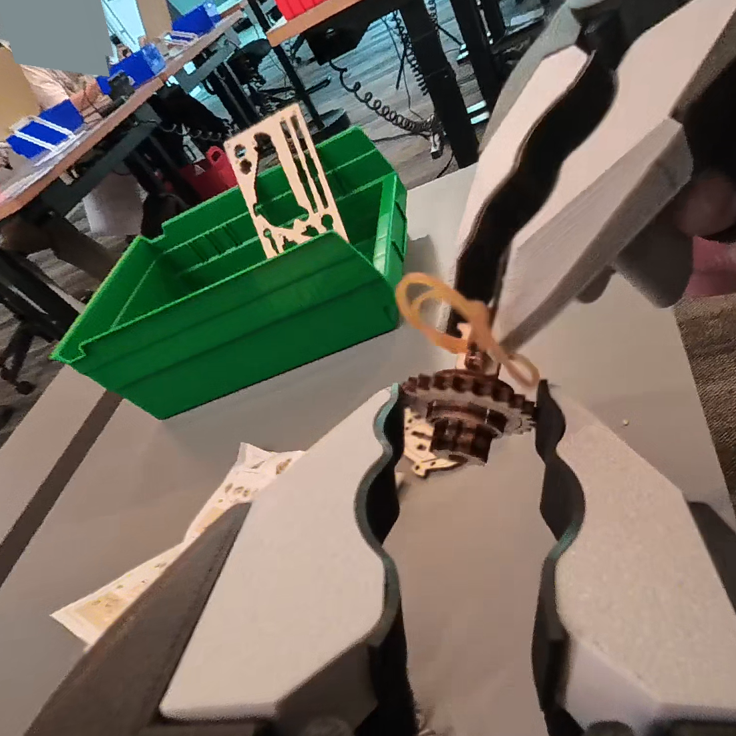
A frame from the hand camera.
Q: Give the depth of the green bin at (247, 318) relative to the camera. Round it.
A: 48 cm
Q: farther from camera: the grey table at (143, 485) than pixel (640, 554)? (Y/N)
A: Y
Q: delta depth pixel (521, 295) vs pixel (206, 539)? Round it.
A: 4 cm
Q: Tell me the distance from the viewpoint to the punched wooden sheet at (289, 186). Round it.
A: 62 cm
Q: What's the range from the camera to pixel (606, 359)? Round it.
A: 33 cm
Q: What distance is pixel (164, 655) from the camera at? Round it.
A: 7 cm
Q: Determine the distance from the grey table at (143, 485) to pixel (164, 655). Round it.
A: 47 cm
